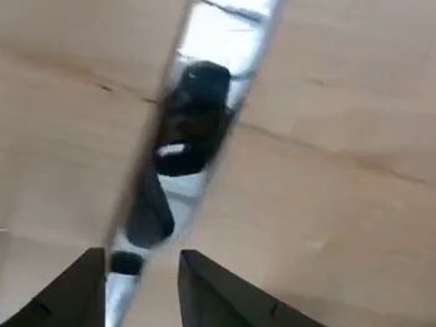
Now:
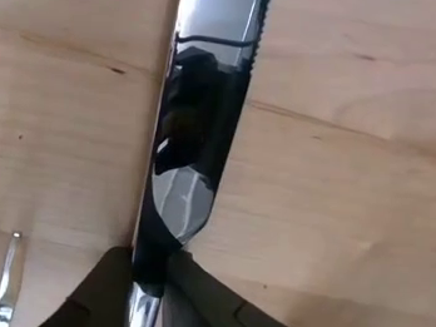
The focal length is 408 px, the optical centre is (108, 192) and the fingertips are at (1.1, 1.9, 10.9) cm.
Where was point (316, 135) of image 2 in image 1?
[274, 148]
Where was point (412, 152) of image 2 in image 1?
[358, 164]
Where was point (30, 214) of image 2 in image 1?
[20, 214]
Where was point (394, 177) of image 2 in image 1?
[343, 186]
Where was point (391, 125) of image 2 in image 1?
[341, 141]
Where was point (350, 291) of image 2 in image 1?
[304, 283]
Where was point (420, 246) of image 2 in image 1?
[363, 246]
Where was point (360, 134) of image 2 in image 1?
[312, 148]
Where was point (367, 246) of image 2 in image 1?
[320, 245]
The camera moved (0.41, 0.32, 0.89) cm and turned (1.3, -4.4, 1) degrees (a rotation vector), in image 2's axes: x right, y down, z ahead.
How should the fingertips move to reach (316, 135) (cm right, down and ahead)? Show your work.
In image 1: (274, 148)
Lens distortion: small
Without the rotation = (274, 148) rotated by (-1.3, 4.4, -1) degrees = (311, 153)
Parallax in y = 153 - 135 = 18 px
Pixels from centre = 153 - 192 = -39 px
Depth = (focal length * move down - pixels from centre * move ahead) / parallax = (408 * 0.32 - (-39) * 0.89) / 18 = (130.56 - (-34.71)) / 18 = 165.27 / 18 = 9.2 cm
Right of the camera = (x - centre x) * depth / focal length = (316 - 108) * 9.2 / 408 = 4.7 cm
Down from the camera = (y - centre y) * depth / focal length = (135 - 192) * 9.2 / 408 = -1.3 cm
Offset = (right, down, depth) - fingertips = (4.7, -1.3, 9.2) - (1.1, 1.9, 10.9) = (3.6, -3.2, -1.7) cm
Between the fingers? no
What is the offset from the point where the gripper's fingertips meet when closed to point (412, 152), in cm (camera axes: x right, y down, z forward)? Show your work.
In image 1: (358, 164)
Lens distortion: small
Without the rotation = (358, 164) rotated by (-1.3, 4.4, -1) degrees = (402, 167)
Parallax in y = 167 - 152 = 15 px
Pixels from centre = 167 - 192 = -25 px
Depth = (focal length * move down - pixels from centre * move ahead) / parallax = (408 * 0.32 - (-25) * 0.89) / 15 = (130.56 - (-22.25)) / 15 = 152.81 / 15 = 10.2 cm
Right of the camera = (x - centre x) * depth / focal length = (412 - 108) * 10.2 / 408 = 7.6 cm
Down from the camera = (y - centre y) * depth / focal length = (152 - 192) * 10.2 / 408 = -1.0 cm
Offset = (right, down, depth) - fingertips = (7.6, -1.0, 10.2) - (1.1, 1.9, 10.9) = (6.5, -2.9, -0.7) cm
Between the fingers? no
